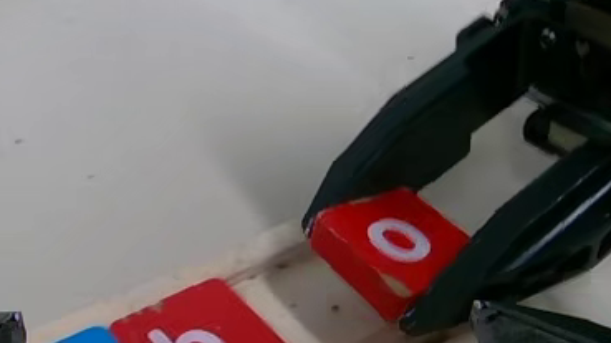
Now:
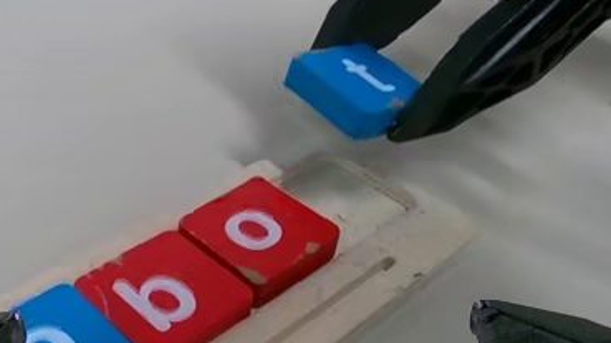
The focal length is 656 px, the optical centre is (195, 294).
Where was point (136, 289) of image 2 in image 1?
[172, 339]
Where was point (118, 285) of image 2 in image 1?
[154, 334]
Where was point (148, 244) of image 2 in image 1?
[190, 291]
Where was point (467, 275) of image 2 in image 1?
out of view
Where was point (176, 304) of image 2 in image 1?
out of view
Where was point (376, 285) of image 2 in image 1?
out of view
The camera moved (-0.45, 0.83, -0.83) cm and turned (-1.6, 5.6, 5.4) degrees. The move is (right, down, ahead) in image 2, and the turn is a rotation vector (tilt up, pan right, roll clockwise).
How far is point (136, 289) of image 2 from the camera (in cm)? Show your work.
Same point in image 1: (172, 339)
Lens distortion: small
Without the rotation = (172, 339) rotated by (1.6, -5.6, -5.4) degrees = (111, 326)
Shift in y = 326 − 289 = 37 px
Pixels from centre = 326 − 294 = 32 px
Depth = (focal length × move down − pixels from centre × move ahead) ÷ shift = (656 × 0.83 − 32 × (-0.83)) ÷ 37 = (544.48 − (-26.56)) ÷ 37 = 571.04 ÷ 37 = 15.4 cm
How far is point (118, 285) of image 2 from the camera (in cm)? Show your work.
Same point in image 1: (154, 334)
Lens distortion: small
Without the rotation = (154, 334) rotated by (1.6, -5.6, -5.4) degrees = (92, 323)
Shift in y = 323 − 285 = 38 px
Pixels from centre = 323 − 294 = 29 px
Depth = (focal length × move down − pixels from centre × move ahead) ÷ shift = (656 × 0.83 − 29 × (-0.83)) ÷ 38 = (544.48 − (-24.07)) ÷ 38 = 568.55 ÷ 38 = 15.0 cm
